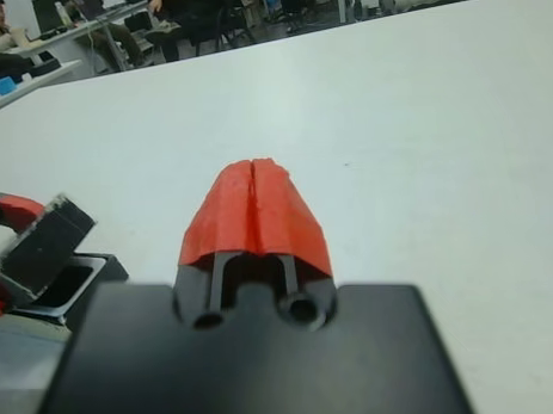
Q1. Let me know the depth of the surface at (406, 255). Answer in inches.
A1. Roughly 6.6 inches from the viewpoint.

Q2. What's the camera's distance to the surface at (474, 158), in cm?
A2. Somewhere near 20.8 centimetres.

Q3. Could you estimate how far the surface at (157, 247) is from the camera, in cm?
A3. Around 21.7 centimetres.

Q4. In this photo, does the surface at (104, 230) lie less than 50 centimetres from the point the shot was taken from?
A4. yes

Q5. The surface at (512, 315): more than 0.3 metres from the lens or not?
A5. no

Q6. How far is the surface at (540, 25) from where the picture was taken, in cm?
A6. It's about 32.8 centimetres away.

